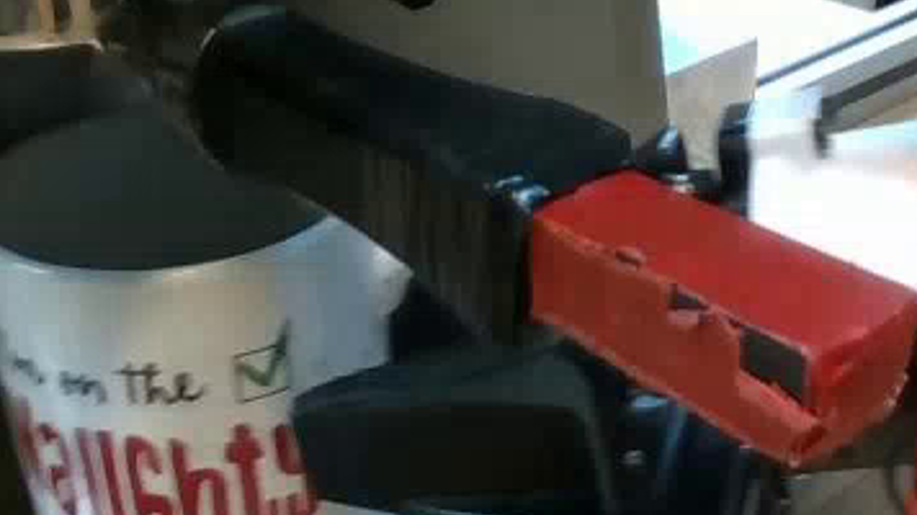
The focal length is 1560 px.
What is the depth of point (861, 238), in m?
0.261
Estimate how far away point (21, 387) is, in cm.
29.7
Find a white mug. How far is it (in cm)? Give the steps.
Pixel: (160, 294)
Edges: (14, 428), (385, 330)
Size in pixels = √((385 - 14)² + (428 - 330)²) = 384 px
Actual size ≈ 7.5 cm
Distance from the camera = focal length · actual size / size in pixels = 1560 · 7.5 / 384 = 30.5 cm
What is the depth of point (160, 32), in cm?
24.6
